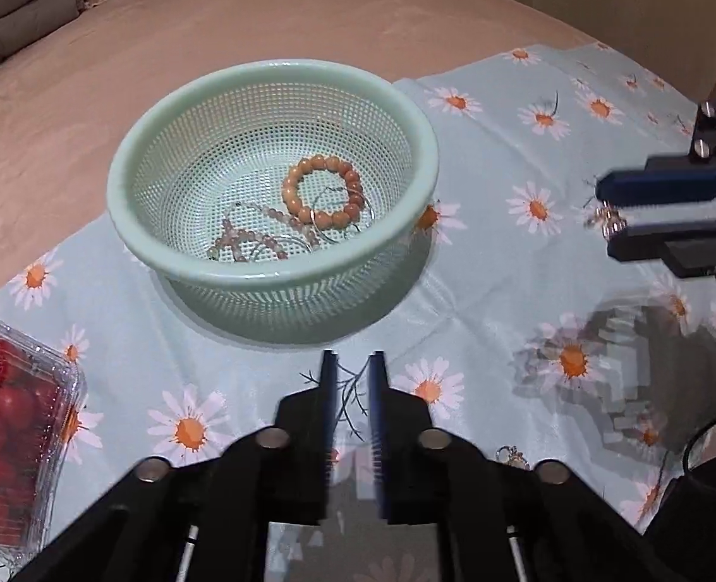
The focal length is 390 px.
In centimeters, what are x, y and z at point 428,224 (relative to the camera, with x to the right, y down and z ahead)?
(5.3, -4.9, 28.4)

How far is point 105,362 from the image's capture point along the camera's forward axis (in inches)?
8.67

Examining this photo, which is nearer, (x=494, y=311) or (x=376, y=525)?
(x=376, y=525)

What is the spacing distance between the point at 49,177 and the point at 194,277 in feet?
1.035

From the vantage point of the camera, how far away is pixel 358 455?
0.664ft

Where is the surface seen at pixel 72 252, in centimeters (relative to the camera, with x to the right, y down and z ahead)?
(-23.6, -2.8, 25.8)

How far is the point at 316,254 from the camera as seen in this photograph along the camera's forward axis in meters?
0.177

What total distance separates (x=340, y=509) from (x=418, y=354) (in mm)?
103

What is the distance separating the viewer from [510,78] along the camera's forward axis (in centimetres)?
38.7

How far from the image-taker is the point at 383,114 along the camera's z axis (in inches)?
10.41

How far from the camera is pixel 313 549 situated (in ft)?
0.571

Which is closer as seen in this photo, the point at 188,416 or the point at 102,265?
the point at 188,416

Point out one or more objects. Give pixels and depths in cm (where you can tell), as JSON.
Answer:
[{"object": "tan blanket", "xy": [162, 45], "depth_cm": 45.8}, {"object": "orange bead bracelet", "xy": [323, 191]}, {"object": "mint green mesh basket", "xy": [282, 270]}, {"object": "pink bead strand", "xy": [250, 238]}, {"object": "cloth", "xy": [478, 311], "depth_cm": 24.9}]

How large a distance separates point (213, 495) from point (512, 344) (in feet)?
0.706

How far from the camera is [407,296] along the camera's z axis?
25.4 centimetres

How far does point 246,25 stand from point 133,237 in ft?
1.580

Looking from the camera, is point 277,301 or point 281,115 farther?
point 281,115

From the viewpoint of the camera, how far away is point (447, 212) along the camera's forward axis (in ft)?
0.951
